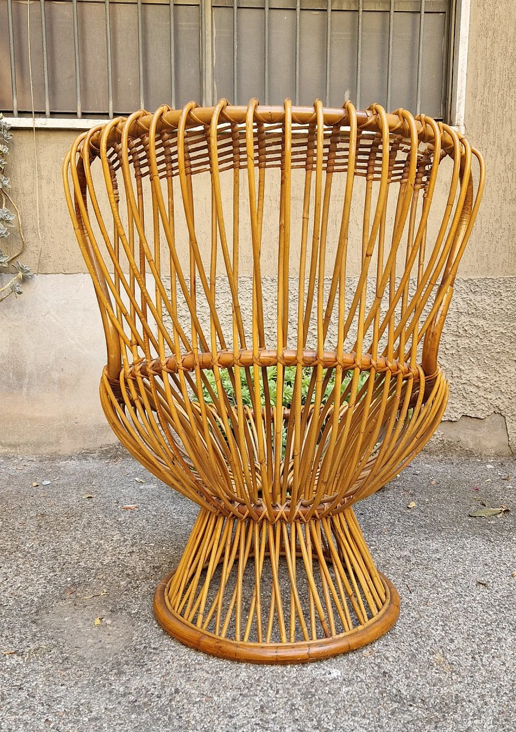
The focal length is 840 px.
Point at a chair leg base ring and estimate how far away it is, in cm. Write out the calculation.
Location: (277, 591)
Endpoints: (156, 591), (395, 591)
Span in the image = 395 - 156 = 239 px
Physical span ≈ 45.8 cm
Distance = focal length × physical span / span in the image = 840 × 45.8 / 239 = 161.0 cm
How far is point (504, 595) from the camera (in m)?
1.777
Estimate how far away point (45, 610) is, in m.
1.708
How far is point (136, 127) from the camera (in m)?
1.386
